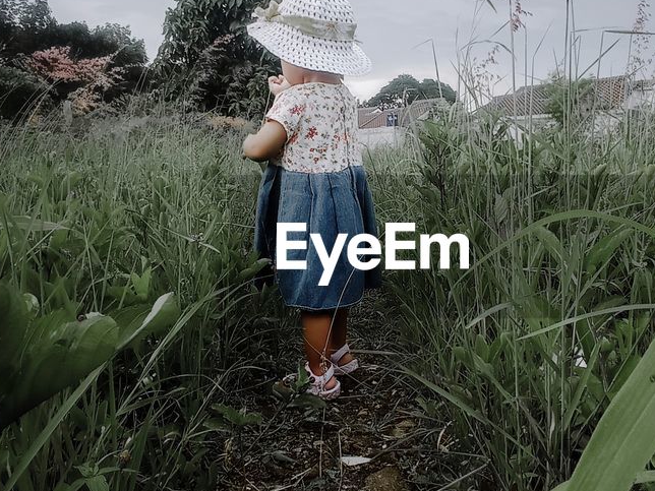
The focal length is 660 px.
In three-dimensional space, how far apart are the spot at (641, 416) and the child at (313, 167), in metres? Digits only.

0.94

Compute the depth of the spot at (326, 9) in camera coordinates. [metres] Digits only.

1.33

How much farther into the scene does the spot at (278, 224) lie than the spot at (641, 416), in metres? Digits only.

0.83

Report the depth value at the child. [metres] Digits only.

1.29

How far does the camera sit from the white sun hat, in metres? Digits only.

1.33

